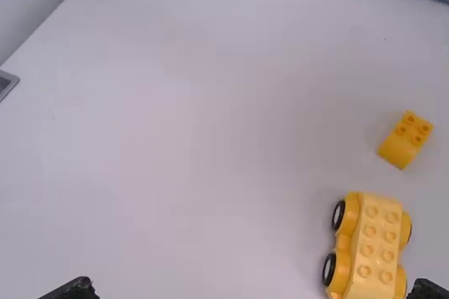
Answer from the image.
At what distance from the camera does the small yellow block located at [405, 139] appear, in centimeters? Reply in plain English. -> The small yellow block located at [405, 139] lies at roughly 31.0 cm from the camera.
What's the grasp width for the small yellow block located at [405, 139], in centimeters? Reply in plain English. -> To fit around the small yellow block located at [405, 139], the fingers should spread 3.2 cm.
